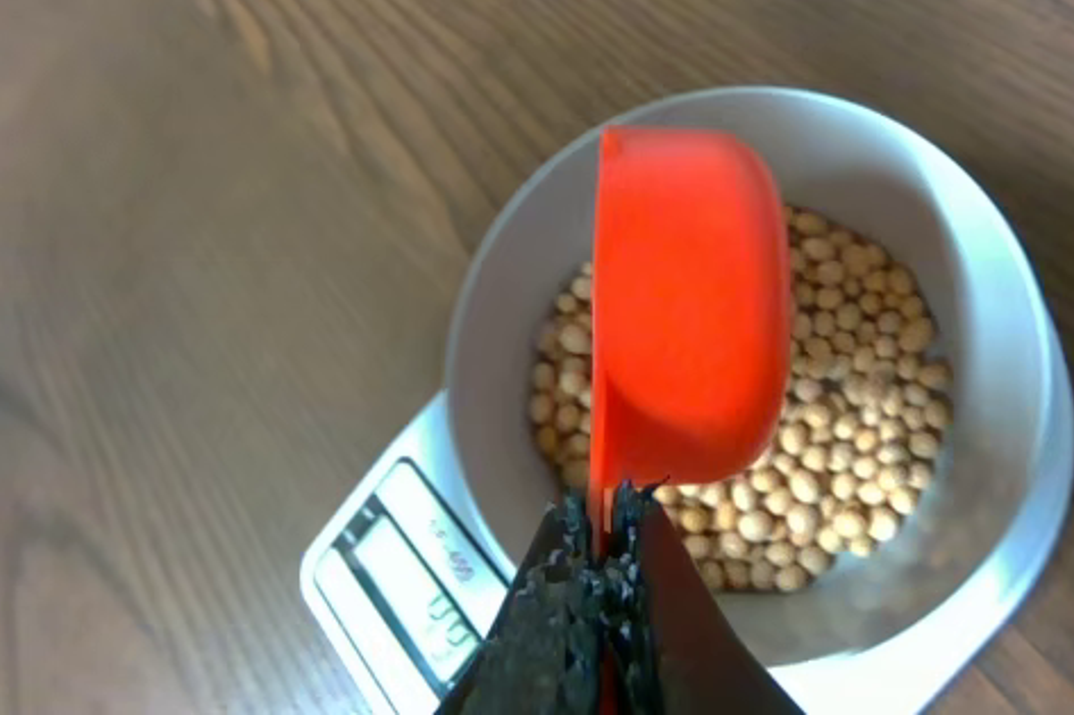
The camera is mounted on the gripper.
[request] I need the width of the scoop. Give it in cm. No need to be exact.
[reply] 3 cm
[request] For this photo, is the scoop or the bowl closer to the camera?
[reply] the scoop
[request] Need to know how long the scoop is before moving on. Give it in cm. No need to be exact.
[reply] 6 cm
